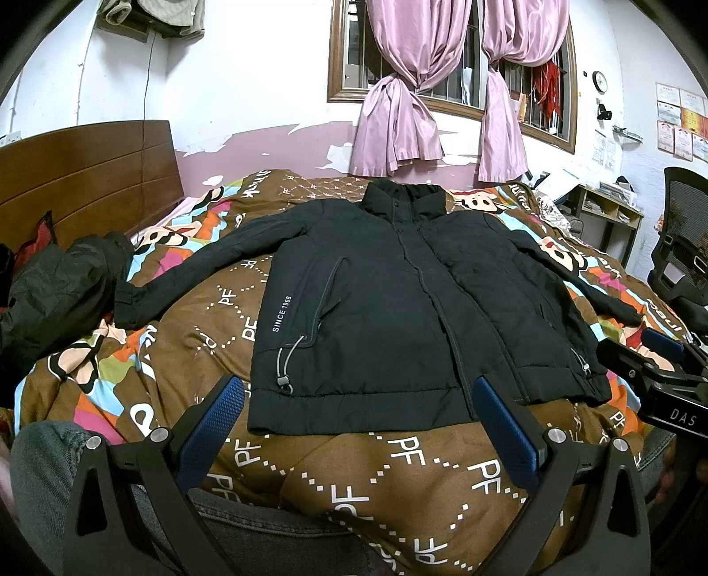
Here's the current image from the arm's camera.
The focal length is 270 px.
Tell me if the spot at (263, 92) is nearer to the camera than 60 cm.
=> nope
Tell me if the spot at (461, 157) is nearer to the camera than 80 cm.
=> nope
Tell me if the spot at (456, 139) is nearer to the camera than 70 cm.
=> nope
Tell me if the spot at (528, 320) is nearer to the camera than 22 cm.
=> nope
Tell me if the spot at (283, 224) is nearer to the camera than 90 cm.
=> yep
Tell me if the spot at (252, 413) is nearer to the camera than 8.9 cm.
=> nope
